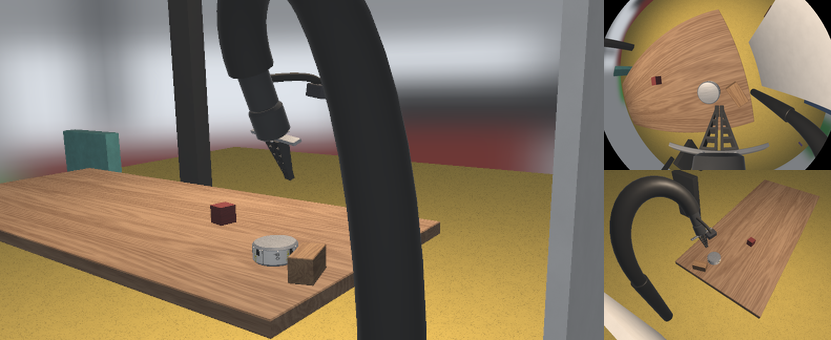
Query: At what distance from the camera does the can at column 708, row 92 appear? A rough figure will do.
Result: 27 cm
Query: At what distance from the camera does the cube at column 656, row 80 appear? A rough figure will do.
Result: 29 cm
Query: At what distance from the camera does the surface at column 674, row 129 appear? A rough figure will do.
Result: 36 cm
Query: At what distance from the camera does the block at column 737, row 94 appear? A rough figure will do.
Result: 25 cm
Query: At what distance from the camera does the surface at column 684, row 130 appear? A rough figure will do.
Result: 34 cm
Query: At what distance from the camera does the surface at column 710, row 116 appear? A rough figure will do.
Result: 31 cm
